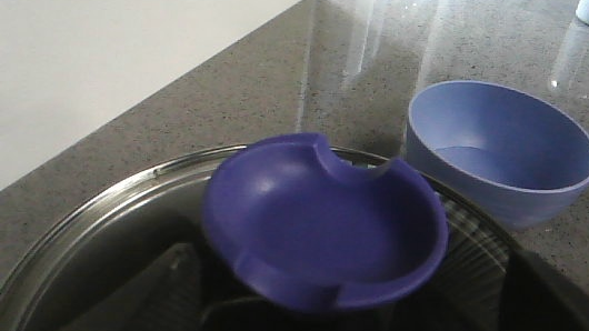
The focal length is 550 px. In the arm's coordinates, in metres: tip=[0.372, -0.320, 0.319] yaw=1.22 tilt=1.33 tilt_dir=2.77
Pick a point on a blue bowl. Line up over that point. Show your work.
Blue bowl: pixel (497, 143)
Where the gripper would land: (350, 310)
Offset right in the image ≈ 0.152 m
Offset up in the image ≈ 0.322 m
Image right, in the arm's axes = (cos(yaw), sin(yaw)) = (cos(1.22), sin(1.22)) = (0.344, 0.939)
Image up, in the arm's axes = (-sin(yaw), cos(yaw)) = (-0.939, 0.344)
Move = offset right × image right + offset up × image up = 0.152 × (0.344, 0.939) + 0.322 × (-0.939, 0.344) = (-0.250, 0.253) m
Goal = tip + move = (0.372, -0.320) + (-0.250, 0.253) = (0.122, -0.067) m
Length of the move = √((-0.250)² + 0.253²) = 0.356 m
Lined up before the move (within 0.02 m)? 0.356 ≥ 0.02, so no
